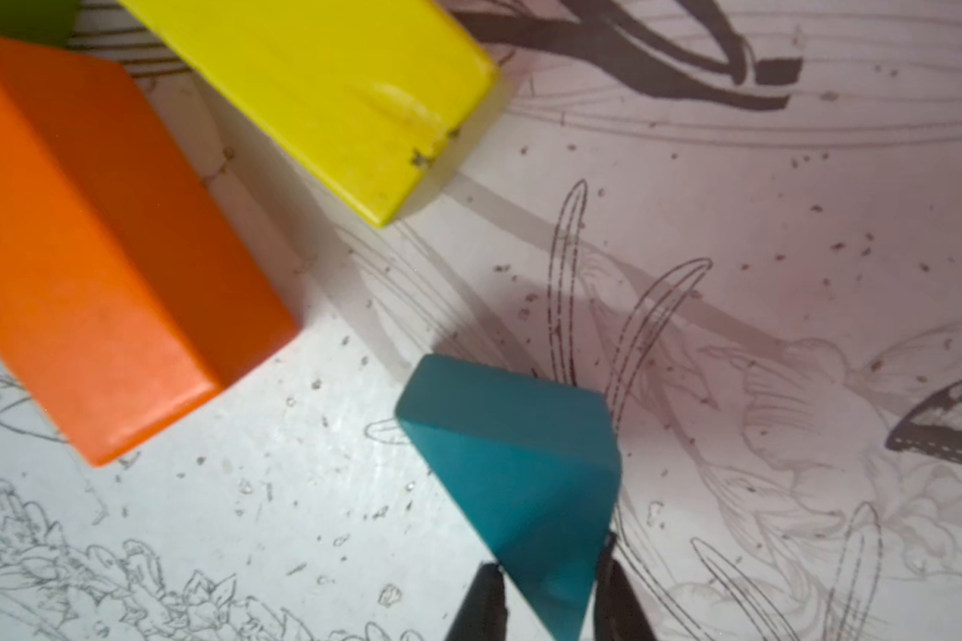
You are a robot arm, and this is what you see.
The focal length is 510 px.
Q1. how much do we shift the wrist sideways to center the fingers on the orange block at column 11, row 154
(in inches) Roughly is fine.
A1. It comes to 3 in left.

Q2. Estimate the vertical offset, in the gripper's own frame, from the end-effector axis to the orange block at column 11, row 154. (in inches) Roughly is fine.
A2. It's 3 in up in the gripper's frame.

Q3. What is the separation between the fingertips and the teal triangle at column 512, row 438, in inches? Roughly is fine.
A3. Estimated at 1 in.

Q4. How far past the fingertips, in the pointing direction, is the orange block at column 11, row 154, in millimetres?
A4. Looks like 15 mm.

